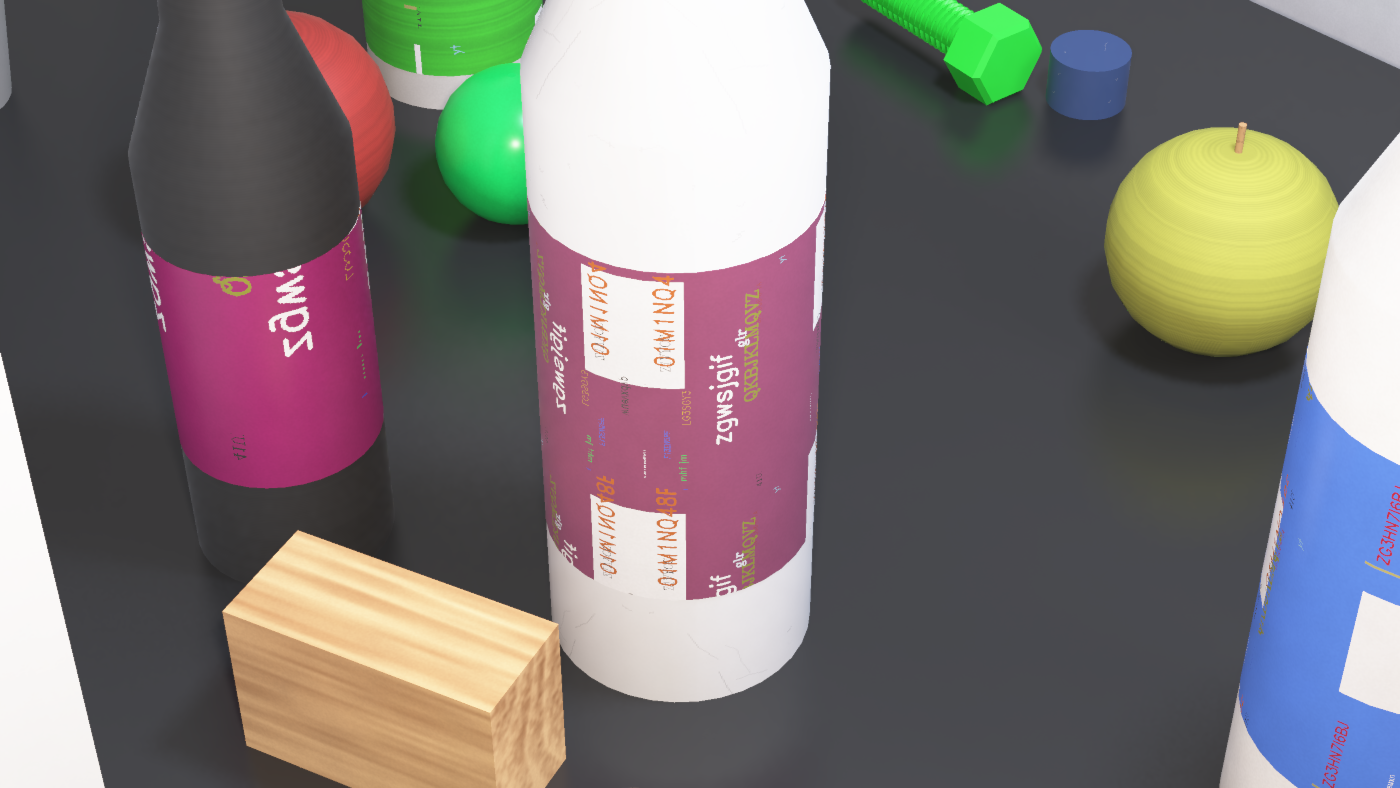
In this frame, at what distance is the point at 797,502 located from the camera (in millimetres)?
647

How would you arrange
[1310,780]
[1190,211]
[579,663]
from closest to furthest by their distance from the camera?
[1310,780], [579,663], [1190,211]

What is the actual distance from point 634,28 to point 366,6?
0.380 meters

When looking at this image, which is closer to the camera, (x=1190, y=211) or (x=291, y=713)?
(x=291, y=713)

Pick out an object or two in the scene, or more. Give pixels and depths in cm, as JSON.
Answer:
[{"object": "cylinder", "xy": [1088, 74], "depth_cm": 89.2}]

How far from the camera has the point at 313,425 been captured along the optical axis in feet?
2.203

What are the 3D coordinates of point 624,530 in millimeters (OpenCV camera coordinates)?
(-20, 36, 633)

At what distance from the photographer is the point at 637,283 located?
22.80 inches

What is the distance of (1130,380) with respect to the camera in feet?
2.566

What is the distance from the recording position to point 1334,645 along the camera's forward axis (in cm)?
56.1

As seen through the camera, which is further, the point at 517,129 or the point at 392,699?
the point at 517,129

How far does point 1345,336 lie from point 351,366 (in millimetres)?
283

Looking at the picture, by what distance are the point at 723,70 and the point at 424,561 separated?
0.226 m

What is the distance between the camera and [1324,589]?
1.822 ft

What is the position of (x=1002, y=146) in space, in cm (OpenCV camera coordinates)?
(11.3, -9.3, 89.0)

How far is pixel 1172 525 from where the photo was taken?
72.7 cm

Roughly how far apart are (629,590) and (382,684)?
7.5 centimetres

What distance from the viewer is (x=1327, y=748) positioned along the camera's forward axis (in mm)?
579
